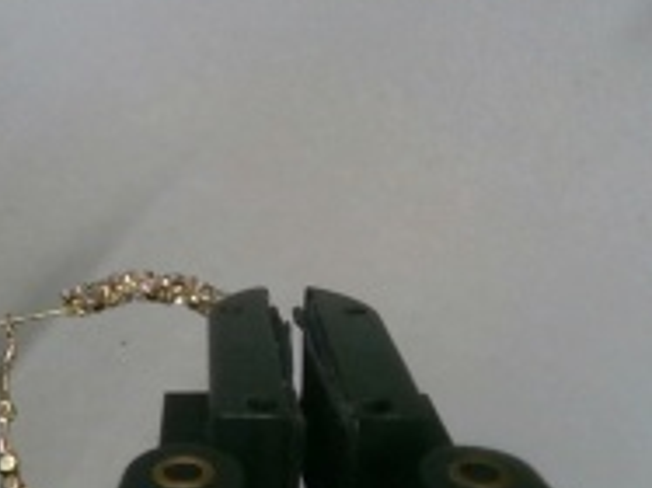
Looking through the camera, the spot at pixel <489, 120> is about 9.0 inches away.
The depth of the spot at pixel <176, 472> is 2.8 inches.
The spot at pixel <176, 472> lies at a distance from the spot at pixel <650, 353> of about 6.3 inches.
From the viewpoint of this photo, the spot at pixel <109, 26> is 8.6 inches away.
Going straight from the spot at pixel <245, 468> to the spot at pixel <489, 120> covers 6.8 inches.
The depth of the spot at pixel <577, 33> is 10.0 inches.
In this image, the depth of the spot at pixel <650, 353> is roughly 7.9 inches.
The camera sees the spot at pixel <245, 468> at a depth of 3.0 inches.
